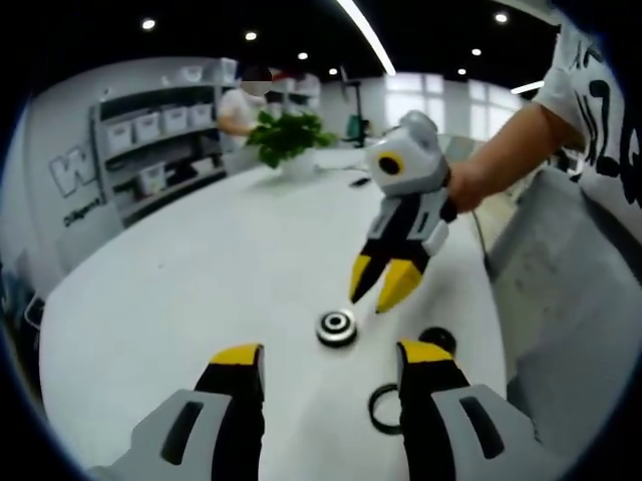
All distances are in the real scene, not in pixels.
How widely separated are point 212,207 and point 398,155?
0.663 meters

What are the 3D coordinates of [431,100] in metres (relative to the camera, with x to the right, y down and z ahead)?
(2.292, -3.147, 3.397)

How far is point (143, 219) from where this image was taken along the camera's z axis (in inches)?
27.47

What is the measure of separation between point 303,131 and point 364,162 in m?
0.470

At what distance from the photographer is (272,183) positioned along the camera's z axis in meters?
0.838

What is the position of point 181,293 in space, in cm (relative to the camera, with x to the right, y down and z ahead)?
(-23.5, 7.7, 28.2)

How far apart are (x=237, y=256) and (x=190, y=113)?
217.7 cm

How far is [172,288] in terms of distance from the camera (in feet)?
0.960

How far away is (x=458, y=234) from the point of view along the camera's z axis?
14.37 inches

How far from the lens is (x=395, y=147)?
178 mm

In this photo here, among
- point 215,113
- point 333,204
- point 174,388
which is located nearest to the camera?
point 174,388

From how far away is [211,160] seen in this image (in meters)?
2.200

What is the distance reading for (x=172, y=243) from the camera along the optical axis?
450mm

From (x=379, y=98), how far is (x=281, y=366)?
16.764 feet

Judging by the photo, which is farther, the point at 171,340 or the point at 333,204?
the point at 333,204

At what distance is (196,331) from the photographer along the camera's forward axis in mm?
218

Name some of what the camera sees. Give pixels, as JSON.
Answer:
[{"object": "black rubber ring", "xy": [380, 408]}]

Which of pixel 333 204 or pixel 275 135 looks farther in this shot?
pixel 275 135
